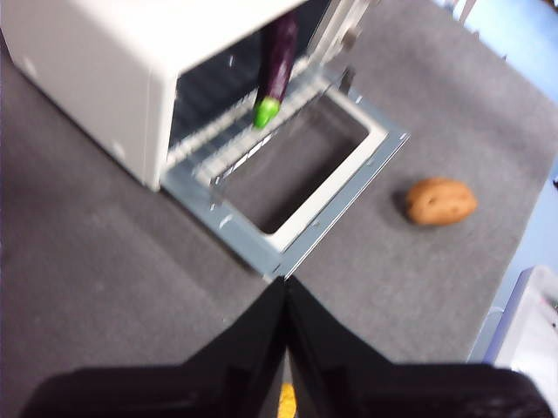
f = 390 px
Left/right direction to push the brown potato to the eggplant: left.
the on-screen vertical direction for getting the eggplant to the brown potato is down
